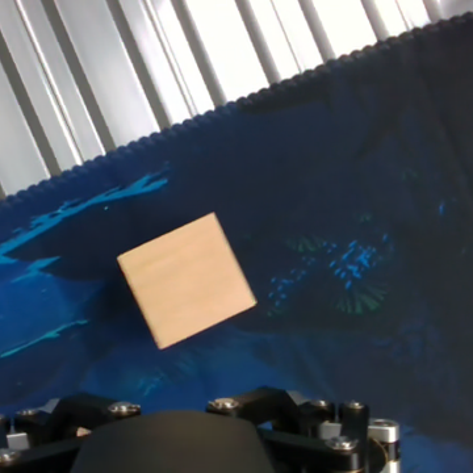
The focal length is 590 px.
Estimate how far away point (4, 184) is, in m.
0.400
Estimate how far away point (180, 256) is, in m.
0.343
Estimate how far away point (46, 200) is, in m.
0.400
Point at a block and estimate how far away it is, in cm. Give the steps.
Pixel: (181, 271)
Edge pixels: (138, 304), (235, 257)
Apparent span = √((235 - 138)² + (304 - 257)²) = 108 px
True span ≈ 6.2 cm
Distance = focal length · true span / apparent span = 590 · 6.2 / 108 = 33.9 cm
